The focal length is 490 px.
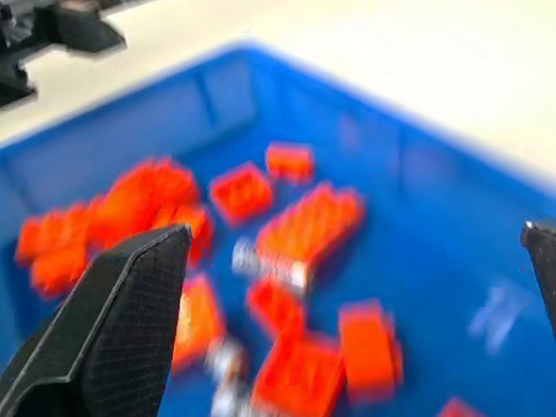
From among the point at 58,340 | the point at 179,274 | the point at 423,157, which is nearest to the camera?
the point at 58,340

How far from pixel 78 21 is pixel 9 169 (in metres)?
0.110

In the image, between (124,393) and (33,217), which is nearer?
(124,393)

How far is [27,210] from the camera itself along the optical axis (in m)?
0.320

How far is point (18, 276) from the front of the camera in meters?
0.287

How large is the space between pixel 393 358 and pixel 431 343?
0.019 metres

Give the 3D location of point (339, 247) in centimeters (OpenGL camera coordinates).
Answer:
(3.3, -2.1, -25.7)

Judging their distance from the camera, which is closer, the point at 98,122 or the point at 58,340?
the point at 58,340

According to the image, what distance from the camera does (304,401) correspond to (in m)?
0.188

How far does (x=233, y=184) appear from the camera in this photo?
1.010ft

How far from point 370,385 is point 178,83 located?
24.8cm

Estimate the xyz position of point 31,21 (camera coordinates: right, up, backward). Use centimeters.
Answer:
(-16.3, 12.4, -31.8)

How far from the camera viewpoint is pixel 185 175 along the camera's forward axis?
32.2 cm

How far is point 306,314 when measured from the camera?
0.228 metres

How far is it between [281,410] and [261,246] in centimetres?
9.0

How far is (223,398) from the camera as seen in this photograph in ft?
0.631

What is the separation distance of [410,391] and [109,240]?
183 mm

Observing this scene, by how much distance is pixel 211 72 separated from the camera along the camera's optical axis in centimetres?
35.4

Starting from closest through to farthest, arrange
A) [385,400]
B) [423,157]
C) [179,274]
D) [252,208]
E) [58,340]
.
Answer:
[58,340] < [179,274] < [385,400] < [423,157] < [252,208]

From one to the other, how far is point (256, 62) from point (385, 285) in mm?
192

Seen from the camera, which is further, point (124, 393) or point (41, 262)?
point (41, 262)

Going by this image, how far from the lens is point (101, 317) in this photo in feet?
0.210

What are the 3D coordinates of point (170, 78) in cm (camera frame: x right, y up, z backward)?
(-7.5, 9.1, -34.2)
